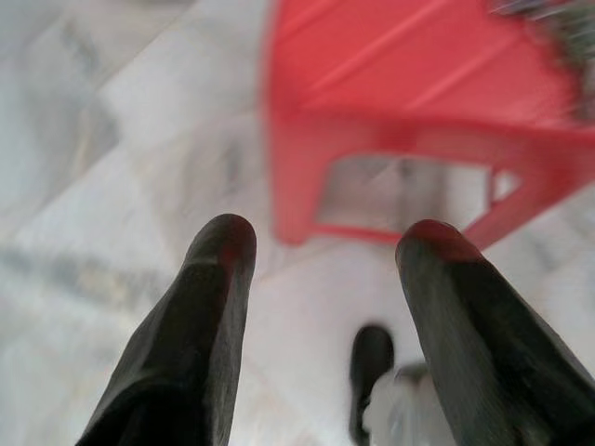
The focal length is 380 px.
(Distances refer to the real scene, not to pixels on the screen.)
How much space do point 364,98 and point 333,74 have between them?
28mm

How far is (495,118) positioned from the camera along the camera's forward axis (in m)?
0.236

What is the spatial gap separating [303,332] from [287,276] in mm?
101

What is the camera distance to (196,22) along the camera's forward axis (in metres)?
0.830

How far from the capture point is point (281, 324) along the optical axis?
25.93 inches

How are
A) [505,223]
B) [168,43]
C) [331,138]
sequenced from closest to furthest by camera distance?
[331,138], [505,223], [168,43]

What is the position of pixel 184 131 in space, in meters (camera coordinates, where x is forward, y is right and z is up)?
(0.755, -0.235, 0.188)

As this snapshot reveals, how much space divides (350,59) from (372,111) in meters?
0.040

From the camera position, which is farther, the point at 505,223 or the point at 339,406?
the point at 339,406

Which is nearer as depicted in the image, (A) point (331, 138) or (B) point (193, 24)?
(A) point (331, 138)

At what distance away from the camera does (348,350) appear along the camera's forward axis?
0.642 metres

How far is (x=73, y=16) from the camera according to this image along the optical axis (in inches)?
33.70

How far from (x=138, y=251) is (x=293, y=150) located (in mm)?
538

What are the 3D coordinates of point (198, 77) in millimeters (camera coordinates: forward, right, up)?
(796, -218, 314)

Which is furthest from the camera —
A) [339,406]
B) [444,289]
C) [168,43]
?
[168,43]

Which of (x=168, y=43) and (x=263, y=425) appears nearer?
(x=263, y=425)

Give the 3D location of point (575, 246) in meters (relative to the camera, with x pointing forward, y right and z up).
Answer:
(0.642, 0.476, -0.039)

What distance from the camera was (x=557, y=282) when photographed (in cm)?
63.7

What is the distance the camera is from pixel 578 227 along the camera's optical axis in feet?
2.120

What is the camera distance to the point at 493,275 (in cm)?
7.1

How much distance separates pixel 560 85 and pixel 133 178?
70.8 centimetres

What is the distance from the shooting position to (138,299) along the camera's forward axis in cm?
69.4

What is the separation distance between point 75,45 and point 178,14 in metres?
0.245
